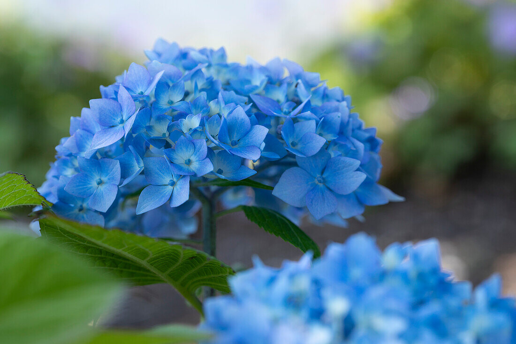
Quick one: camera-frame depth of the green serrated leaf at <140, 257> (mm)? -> Estimated at 344 millimeters.
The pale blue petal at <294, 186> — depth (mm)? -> It's roughly 360 millimeters from the lens.
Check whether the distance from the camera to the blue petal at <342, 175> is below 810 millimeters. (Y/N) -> Y
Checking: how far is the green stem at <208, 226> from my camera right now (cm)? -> Its depth is about 39.2 centimeters.
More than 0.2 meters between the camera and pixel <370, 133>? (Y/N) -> Y
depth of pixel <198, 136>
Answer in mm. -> The camera is 349 millimeters from pixel <198, 136>.
